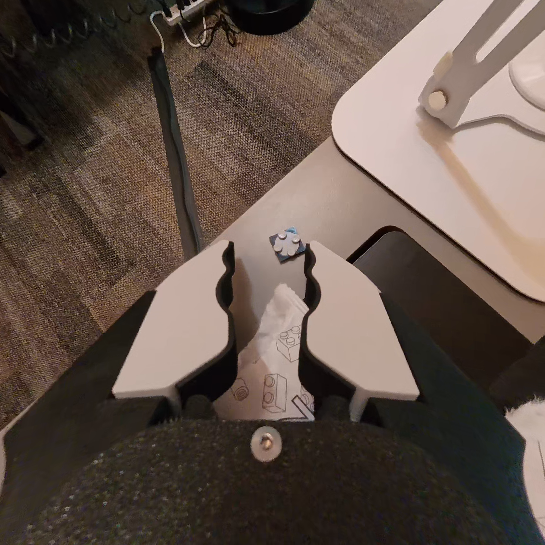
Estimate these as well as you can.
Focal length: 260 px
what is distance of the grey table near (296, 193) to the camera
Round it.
Approximately 16 centimeters.
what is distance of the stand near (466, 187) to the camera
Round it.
Approximately 14 centimeters.
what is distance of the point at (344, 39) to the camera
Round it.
Approximately 99 centimeters.
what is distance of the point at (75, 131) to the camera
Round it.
Approximately 106 centimeters.
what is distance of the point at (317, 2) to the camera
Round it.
Approximately 103 centimeters.
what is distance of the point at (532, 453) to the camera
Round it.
Approximately 11 centimeters.
